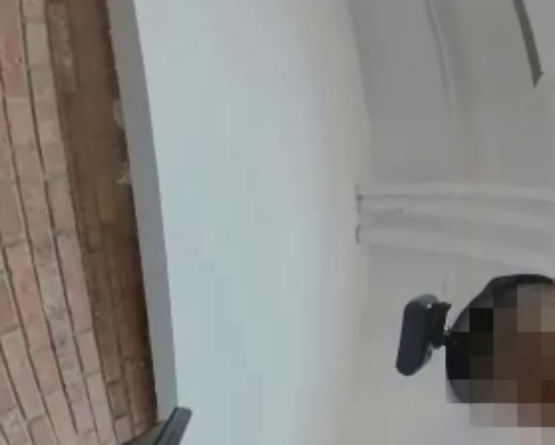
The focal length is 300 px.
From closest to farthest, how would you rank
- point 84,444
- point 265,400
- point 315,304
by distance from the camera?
point 84,444, point 265,400, point 315,304

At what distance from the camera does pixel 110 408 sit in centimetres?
61.4

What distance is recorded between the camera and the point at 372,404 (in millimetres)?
2150

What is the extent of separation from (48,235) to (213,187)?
418 millimetres

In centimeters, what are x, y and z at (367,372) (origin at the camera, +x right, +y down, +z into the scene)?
(72.3, 102.8, 217.0)

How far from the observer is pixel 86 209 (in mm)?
599

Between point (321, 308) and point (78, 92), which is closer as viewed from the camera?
point (78, 92)

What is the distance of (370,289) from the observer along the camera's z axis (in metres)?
2.127

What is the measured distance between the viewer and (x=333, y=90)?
62.11 inches

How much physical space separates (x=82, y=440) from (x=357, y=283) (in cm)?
175.2

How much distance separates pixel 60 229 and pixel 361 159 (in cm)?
171.6

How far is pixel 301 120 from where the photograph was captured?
1242mm

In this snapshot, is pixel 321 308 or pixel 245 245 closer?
pixel 245 245

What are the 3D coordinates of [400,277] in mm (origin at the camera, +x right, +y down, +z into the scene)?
(785, 304, 2021)

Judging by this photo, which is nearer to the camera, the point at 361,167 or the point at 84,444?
the point at 84,444

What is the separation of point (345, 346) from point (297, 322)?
32.34 inches

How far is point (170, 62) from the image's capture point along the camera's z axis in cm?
67.0

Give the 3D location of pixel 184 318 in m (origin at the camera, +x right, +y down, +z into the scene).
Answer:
(-0.214, 0.228, 0.682)

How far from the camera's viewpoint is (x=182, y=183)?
0.685 m

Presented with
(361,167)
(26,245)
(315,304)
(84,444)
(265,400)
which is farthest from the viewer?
(361,167)

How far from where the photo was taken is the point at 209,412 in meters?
0.784

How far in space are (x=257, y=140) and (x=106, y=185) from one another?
0.478 m

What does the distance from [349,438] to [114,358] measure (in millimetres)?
2355
